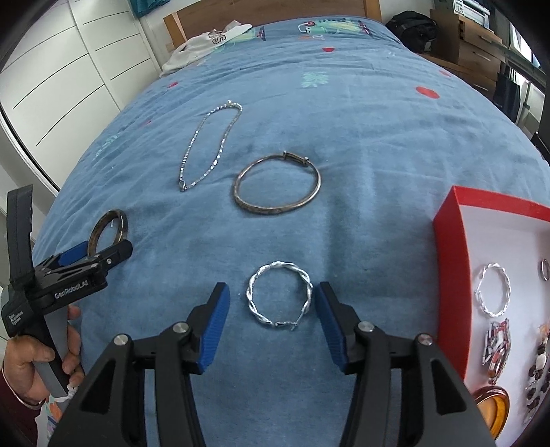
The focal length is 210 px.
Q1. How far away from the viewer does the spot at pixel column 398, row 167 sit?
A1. 145mm

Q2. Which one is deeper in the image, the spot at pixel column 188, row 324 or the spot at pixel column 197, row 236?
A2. The spot at pixel column 197, row 236

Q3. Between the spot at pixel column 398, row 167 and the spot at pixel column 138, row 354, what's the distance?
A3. 204mm

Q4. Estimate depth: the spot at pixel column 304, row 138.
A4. 188mm

